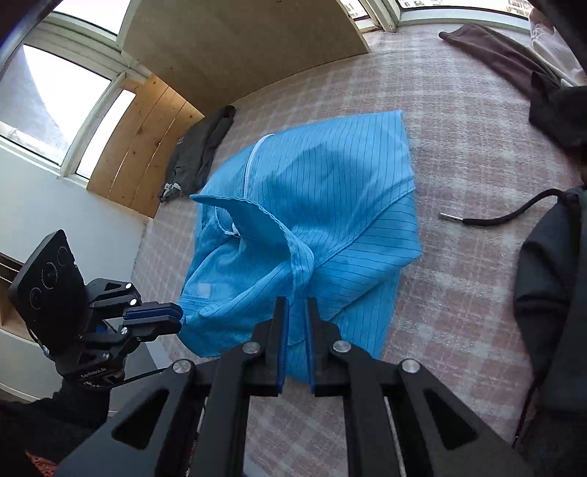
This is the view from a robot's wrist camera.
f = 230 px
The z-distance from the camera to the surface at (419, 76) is 19.1 centimetres.
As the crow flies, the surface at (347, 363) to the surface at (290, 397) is 17.9 centimetres.
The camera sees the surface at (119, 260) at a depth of 64.6 centimetres.
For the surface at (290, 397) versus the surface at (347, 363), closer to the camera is the surface at (347, 363).
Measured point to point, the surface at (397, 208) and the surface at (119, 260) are 87.8 centimetres apart.
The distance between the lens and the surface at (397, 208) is 12.6 centimetres.
